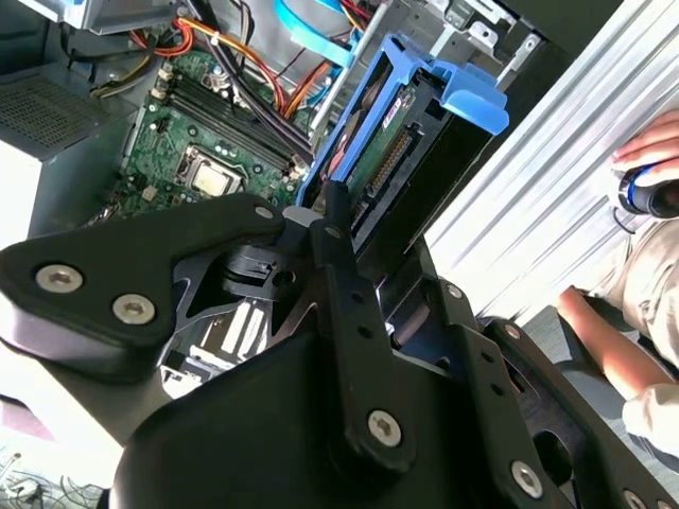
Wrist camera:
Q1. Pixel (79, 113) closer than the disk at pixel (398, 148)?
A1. No.

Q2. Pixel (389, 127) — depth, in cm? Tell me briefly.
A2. I'd estimate 13.8 centimeters.

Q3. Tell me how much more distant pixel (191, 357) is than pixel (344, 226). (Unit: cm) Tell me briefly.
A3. 30.3 centimeters more distance.

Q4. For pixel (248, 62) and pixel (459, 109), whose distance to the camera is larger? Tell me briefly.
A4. Pixel (248, 62) is more distant.

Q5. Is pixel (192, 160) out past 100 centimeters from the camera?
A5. No.

